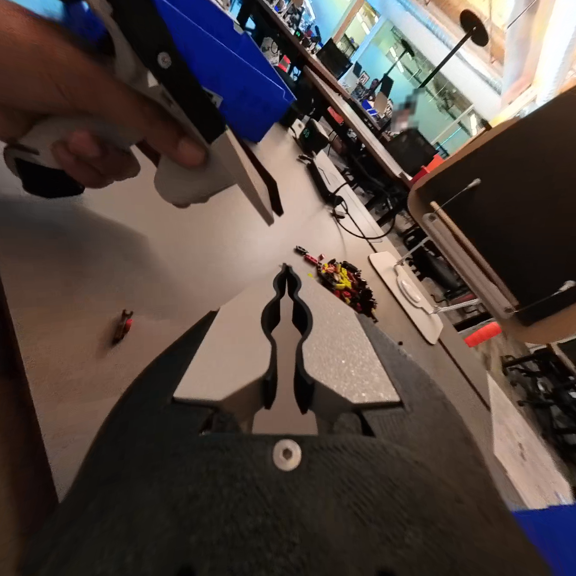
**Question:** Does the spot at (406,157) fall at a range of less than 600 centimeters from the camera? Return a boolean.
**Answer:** true

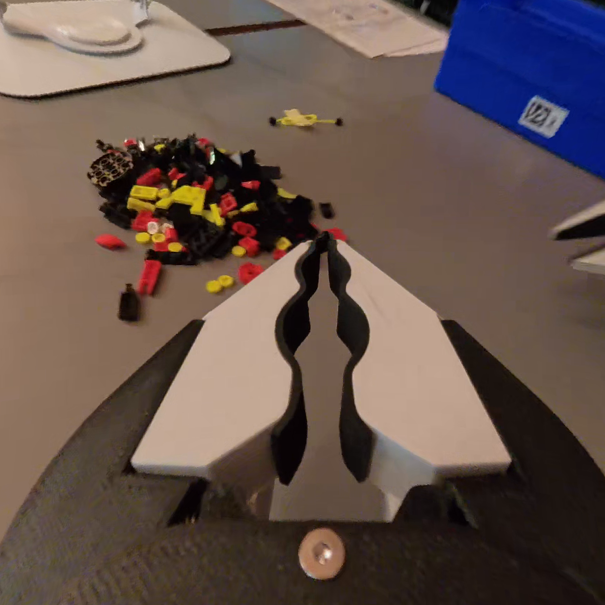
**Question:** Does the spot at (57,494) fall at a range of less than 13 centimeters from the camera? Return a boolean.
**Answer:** true

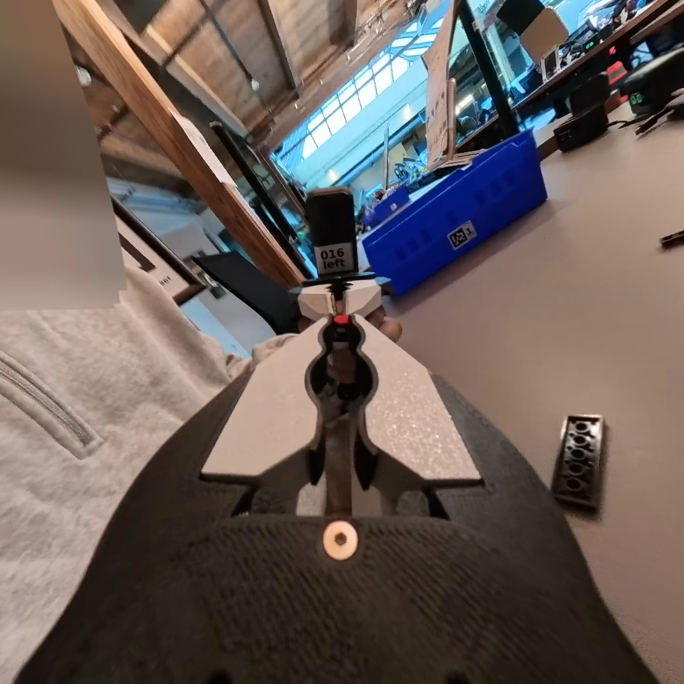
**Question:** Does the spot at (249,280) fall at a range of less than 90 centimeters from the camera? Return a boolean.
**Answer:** false

